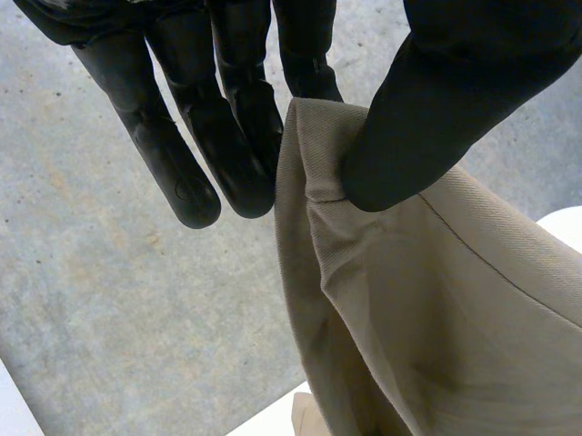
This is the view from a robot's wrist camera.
| depth at the point at (59, 361) | 65.2cm |
| the point at (2, 348) camera distance | 63.4cm |
| the point at (67, 145) camera distance | 68.2cm |
| the point at (234, 289) depth estimate | 73.2cm |
